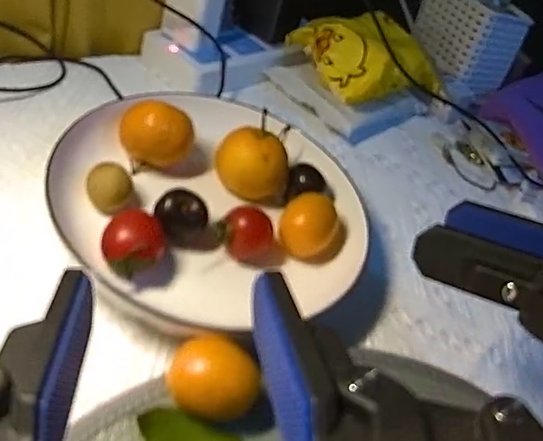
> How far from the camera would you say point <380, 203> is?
35.0 centimetres.
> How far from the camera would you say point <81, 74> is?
35.0 centimetres.
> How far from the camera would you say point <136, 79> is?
37.0 centimetres.
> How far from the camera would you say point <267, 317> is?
10.6 centimetres.
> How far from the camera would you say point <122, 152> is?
28.4 centimetres.
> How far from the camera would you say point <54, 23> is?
34.1 centimetres.
